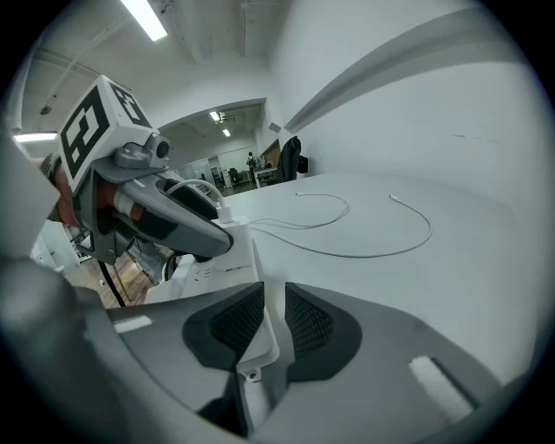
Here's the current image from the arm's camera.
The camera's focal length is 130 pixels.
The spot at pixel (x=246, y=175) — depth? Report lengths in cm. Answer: 519 cm.
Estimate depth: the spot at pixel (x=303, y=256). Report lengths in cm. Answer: 18 cm.
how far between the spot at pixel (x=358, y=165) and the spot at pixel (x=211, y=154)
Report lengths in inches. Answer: 211 in.
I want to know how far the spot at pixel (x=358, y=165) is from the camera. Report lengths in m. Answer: 1.00 m.
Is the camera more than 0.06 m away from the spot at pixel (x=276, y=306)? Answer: Yes.
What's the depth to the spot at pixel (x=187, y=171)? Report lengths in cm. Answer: 455 cm.
